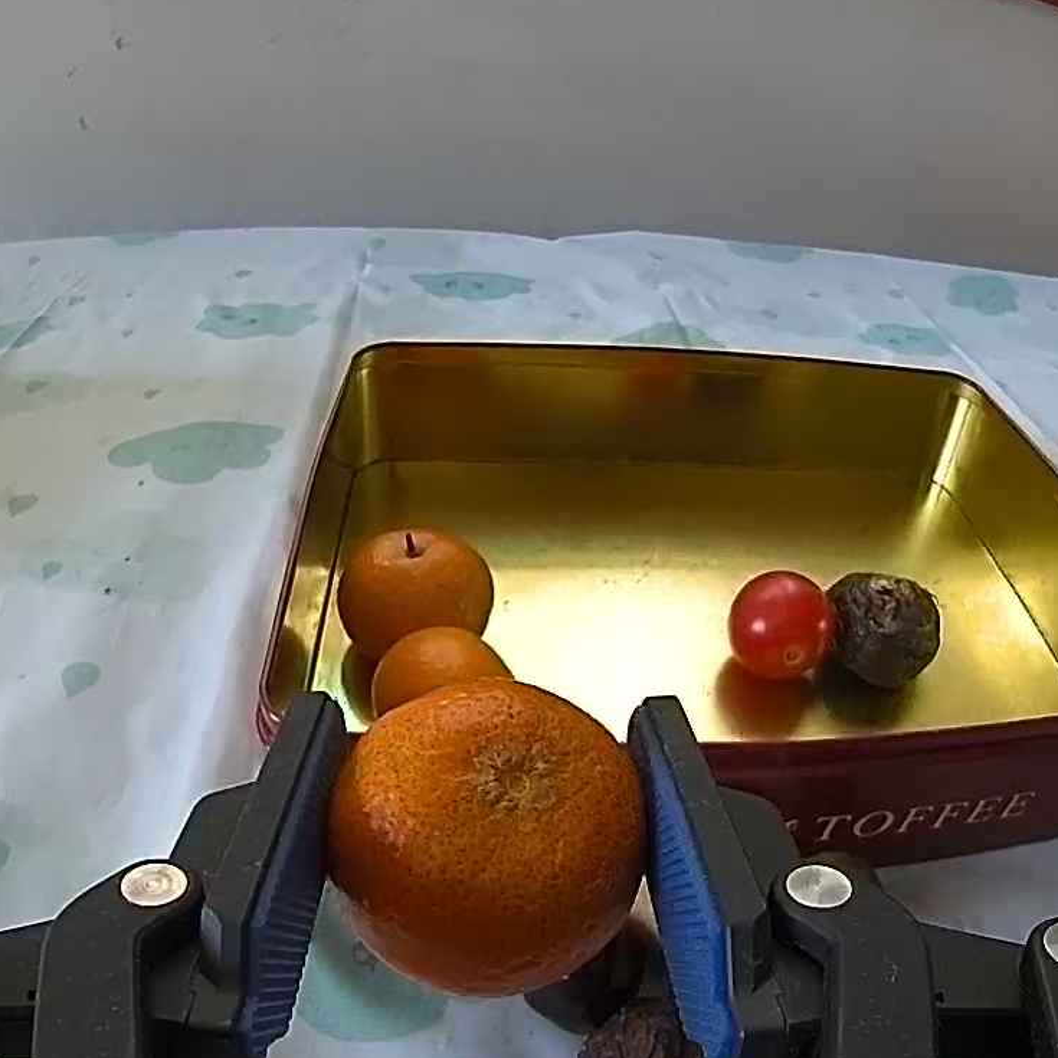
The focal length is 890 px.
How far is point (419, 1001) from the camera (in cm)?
16.2
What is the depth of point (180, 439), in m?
0.340
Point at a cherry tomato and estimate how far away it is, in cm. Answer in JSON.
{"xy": [778, 625], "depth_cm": 23.0}
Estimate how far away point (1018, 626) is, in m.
0.259
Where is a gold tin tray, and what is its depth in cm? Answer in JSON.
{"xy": [625, 488], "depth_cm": 32.1}
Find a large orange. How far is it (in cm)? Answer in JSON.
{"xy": [490, 814], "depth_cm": 9.4}
